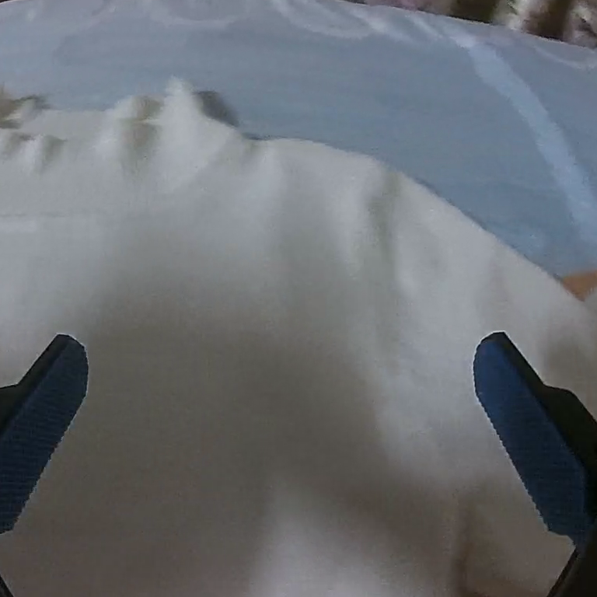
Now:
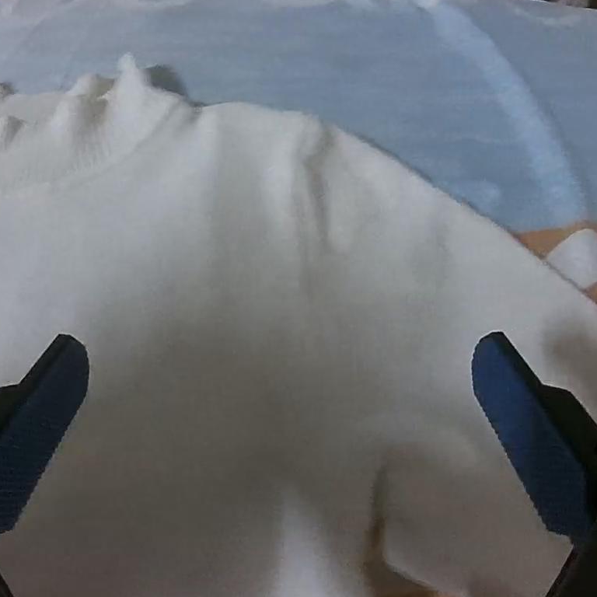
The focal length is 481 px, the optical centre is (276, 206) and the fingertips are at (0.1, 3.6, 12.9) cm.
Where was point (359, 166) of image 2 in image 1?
[423, 212]
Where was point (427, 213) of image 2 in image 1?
[484, 259]
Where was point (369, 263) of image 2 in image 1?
[435, 307]
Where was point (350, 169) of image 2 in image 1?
[415, 215]
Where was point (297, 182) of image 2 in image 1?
[365, 226]
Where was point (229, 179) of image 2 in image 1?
[295, 221]
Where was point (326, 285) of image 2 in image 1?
[397, 329]
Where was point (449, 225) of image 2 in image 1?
[505, 271]
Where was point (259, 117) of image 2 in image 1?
[323, 158]
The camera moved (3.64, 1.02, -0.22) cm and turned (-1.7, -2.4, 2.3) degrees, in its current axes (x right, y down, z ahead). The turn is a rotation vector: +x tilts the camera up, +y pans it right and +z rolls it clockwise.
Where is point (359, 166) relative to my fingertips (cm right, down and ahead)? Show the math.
Same point in image 1: (423, 212)
Lens distortion: small
With the camera's turn undone = (423, 212) rotated by (1.7, 2.4, -2.3) degrees = (445, 191)
Shift in x = 445 - 359 = 86 px
Pixels from centre = 445 - 276 = 169 px
Depth = (focal length * move right - pixels from centre * move ahead) / shift = (481 * 3.64 - 169 * (-0.22)) / 86 = (1750.84 - (-37.18)) / 86 = 1788.02 / 86 = 20.8 cm
Right of the camera = (x - centre x) * depth / focal length = (359 - 276) * 20.8 / 481 = 3.6 cm
Down from the camera = (y - centre y) * depth / focal length = (166 - 206) * 20.8 / 481 = -1.7 cm
Offset = (right, down, depth) - fingertips = (3.6, -1.7, 20.8) - (0.1, 3.6, 12.9) = (3.5, -5.3, 7.9) cm
Would closing now pinch that exact spot? no
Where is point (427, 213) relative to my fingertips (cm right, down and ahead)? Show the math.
Same point in image 1: (484, 259)
Lens distortion: too large to triangulate
Depth ≈ 19.2 cm
Right of the camera ≈ 6.2 cm
Down from the camera ≈ 0.3 cm
Offset = (right, down, depth) - fingertips = (6.2, 0.3, 19.2) - (0.1, 3.6, 12.9) = (6.1, -3.3, 6.3) cm
Would closing now pinch that exact spot? no
